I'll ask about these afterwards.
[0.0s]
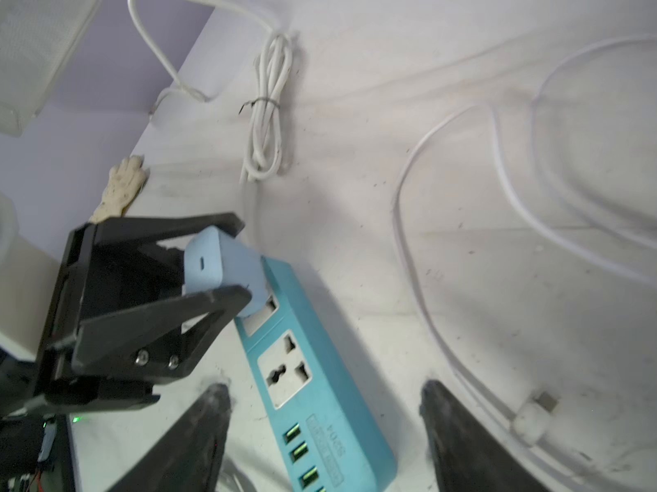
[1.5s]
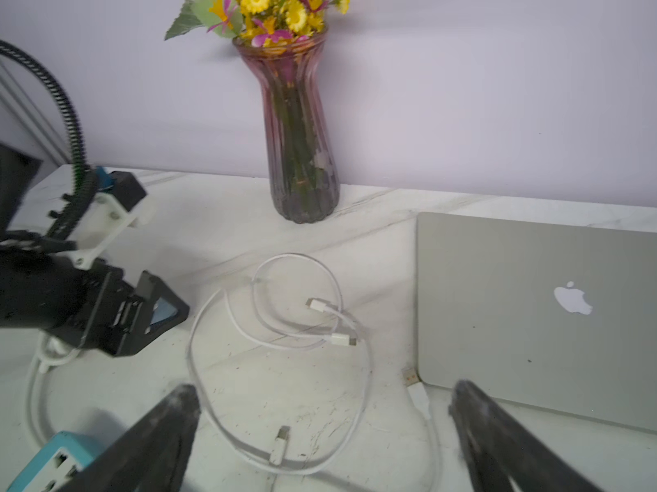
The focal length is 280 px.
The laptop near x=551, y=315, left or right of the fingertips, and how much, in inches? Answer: Roughly 9.3in to the right.
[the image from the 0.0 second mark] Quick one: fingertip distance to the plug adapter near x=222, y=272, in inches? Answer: I estimate 3.6in.
